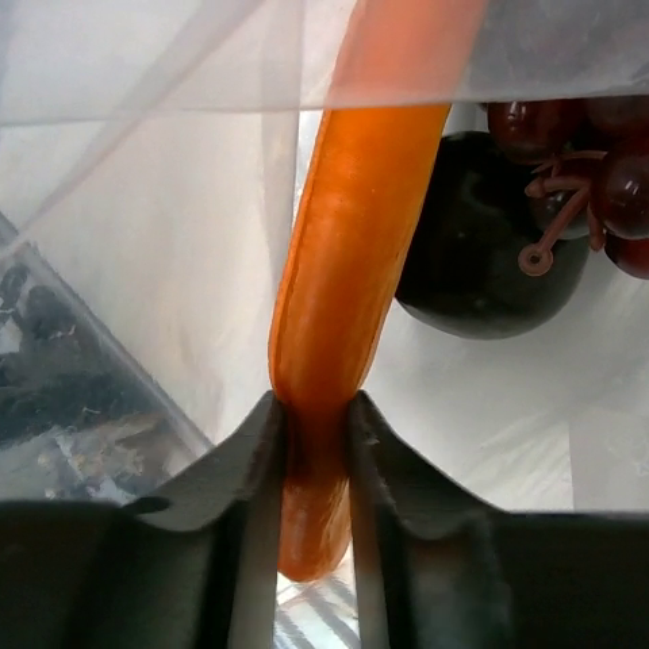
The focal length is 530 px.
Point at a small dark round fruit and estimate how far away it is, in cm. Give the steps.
Position in the image: (630, 115)
Endpoints: (636, 97), (637, 136)
Apparent size = √((637 - 636)² + (136 - 97)²) = 39 px
True size ≈ 1.0 cm
Depth = focal length × true size / apparent size = 530 × 1.0 / 39 = 13.6 cm
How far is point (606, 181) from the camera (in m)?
0.140
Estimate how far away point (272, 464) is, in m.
0.092
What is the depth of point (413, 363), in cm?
22.1
